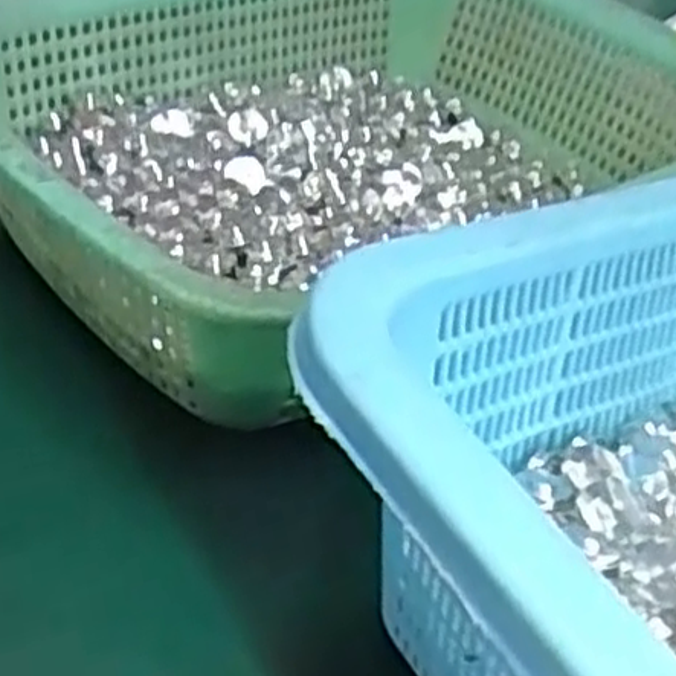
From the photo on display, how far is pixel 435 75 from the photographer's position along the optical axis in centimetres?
54.7

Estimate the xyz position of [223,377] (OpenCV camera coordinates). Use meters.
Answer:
(-0.034, 0.012, 0.311)

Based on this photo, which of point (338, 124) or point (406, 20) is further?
point (406, 20)

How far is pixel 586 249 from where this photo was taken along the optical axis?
0.903 ft

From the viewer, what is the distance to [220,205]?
379 millimetres

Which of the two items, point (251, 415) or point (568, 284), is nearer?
point (568, 284)

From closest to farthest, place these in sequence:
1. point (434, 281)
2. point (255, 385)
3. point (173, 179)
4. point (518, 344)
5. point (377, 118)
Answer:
point (434, 281)
point (518, 344)
point (255, 385)
point (173, 179)
point (377, 118)

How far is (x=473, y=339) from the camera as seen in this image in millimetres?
264

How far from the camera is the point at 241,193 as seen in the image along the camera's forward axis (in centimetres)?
39.4

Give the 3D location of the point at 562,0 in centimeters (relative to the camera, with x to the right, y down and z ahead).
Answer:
(10.5, -15.8, 49.4)

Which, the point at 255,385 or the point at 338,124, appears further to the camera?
the point at 338,124

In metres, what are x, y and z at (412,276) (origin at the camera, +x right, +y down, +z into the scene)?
(0.017, -0.014, 0.242)

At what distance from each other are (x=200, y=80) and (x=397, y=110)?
0.10m

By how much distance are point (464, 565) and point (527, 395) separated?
110 mm

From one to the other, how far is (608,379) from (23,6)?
0.874 feet

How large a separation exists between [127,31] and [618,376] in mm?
256

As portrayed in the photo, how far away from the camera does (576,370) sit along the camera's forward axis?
0.30 m

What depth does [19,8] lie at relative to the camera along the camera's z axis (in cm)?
40.6

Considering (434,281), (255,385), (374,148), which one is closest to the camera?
(434,281)

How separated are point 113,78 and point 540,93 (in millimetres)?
201

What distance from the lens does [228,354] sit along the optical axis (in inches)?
11.96

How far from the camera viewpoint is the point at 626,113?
480mm
